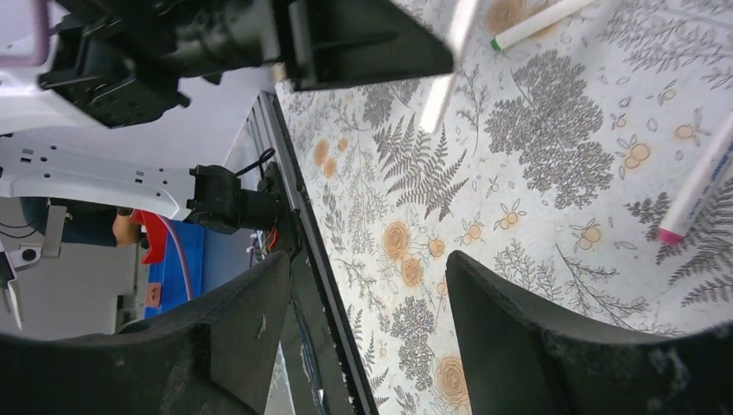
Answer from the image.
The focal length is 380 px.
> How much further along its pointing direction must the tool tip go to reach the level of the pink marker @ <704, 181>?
6.2 centimeters ahead.
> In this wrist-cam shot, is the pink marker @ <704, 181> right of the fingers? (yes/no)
Yes.
